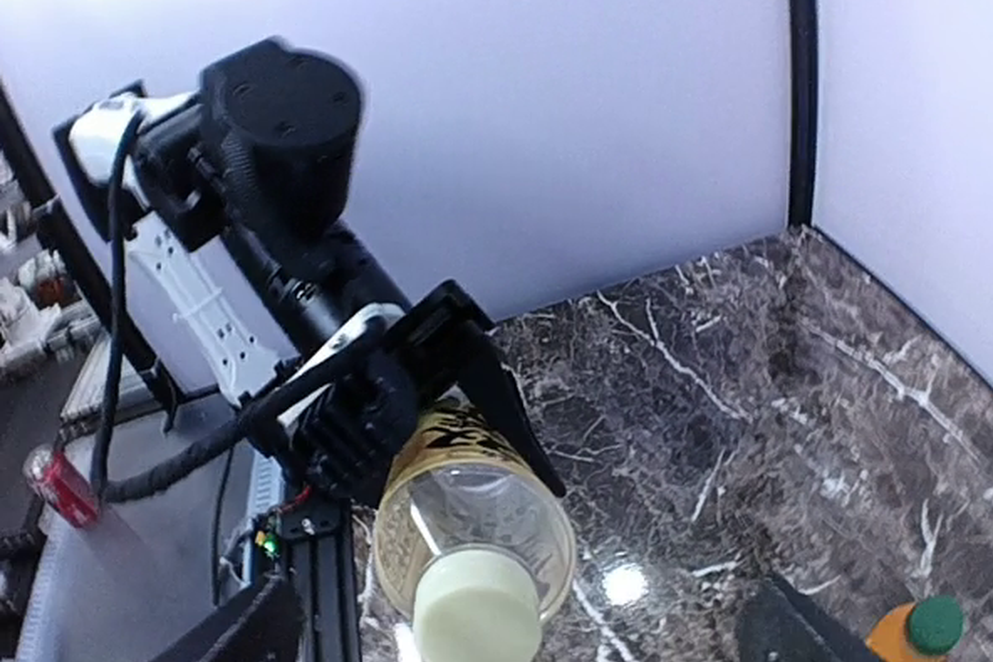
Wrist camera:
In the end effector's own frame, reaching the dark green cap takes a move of 0.25 m right, 0.19 m down and 0.09 m forward.
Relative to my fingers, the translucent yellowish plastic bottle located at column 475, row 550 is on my left.
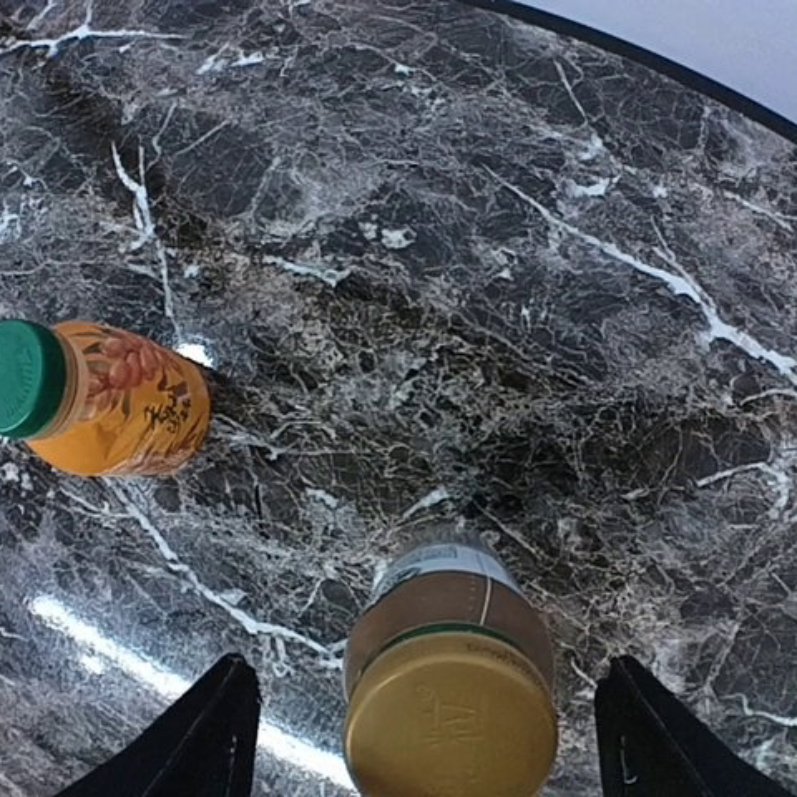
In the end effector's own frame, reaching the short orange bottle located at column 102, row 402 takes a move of 0.12 m left, 0.01 m up and 0.10 m forward.
